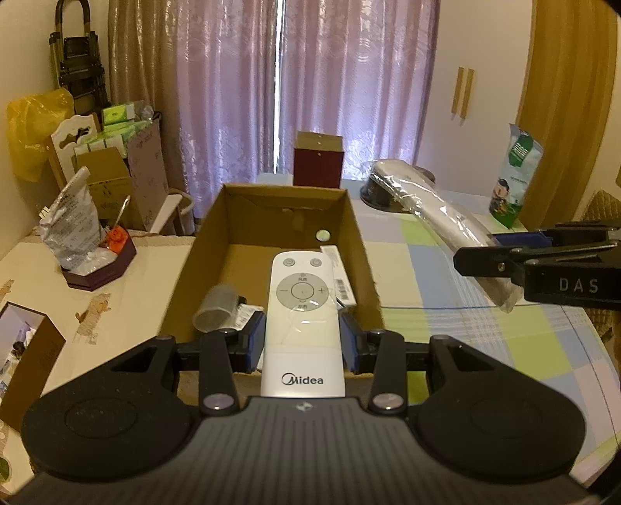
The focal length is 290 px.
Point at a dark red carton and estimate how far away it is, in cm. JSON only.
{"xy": [318, 163], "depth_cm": 59.7}
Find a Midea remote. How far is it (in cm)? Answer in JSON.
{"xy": [301, 311], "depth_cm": 15.7}
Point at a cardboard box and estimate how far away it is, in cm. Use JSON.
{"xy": [361, 249], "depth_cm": 36.1}
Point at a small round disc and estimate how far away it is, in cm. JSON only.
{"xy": [323, 235], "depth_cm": 53.7}
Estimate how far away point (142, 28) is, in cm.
111.3
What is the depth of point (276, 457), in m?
0.044
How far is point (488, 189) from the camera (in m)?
0.847
